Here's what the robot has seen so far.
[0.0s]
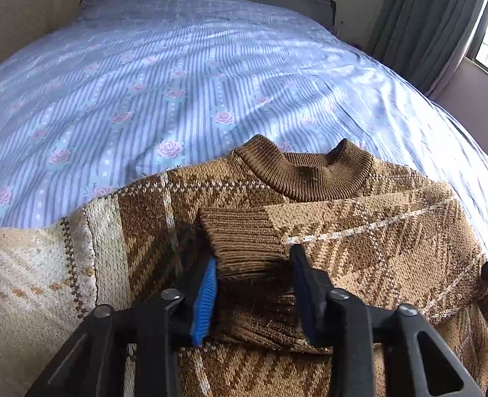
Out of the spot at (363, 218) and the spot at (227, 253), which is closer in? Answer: The spot at (227, 253)
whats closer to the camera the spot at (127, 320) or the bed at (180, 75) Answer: The spot at (127, 320)
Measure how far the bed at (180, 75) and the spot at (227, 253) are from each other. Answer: 25.7 centimeters
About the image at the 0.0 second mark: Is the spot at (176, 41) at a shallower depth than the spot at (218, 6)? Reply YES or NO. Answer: YES
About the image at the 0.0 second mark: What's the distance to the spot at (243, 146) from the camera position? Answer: 18.1 centimeters
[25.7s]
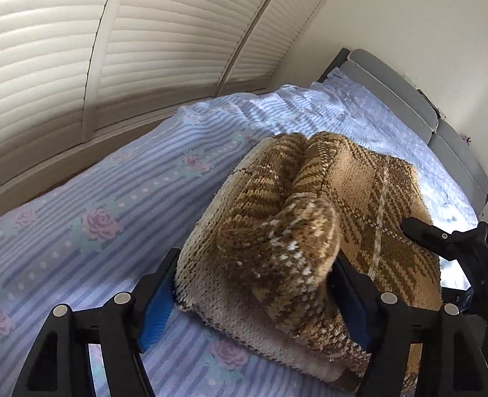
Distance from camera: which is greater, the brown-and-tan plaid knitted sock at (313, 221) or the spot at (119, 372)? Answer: The brown-and-tan plaid knitted sock at (313, 221)
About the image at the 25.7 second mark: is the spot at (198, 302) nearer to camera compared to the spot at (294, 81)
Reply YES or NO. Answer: YES
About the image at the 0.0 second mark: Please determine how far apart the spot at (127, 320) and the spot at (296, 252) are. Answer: 8.0 centimeters
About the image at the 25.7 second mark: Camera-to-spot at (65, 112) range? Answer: 53.1 centimeters
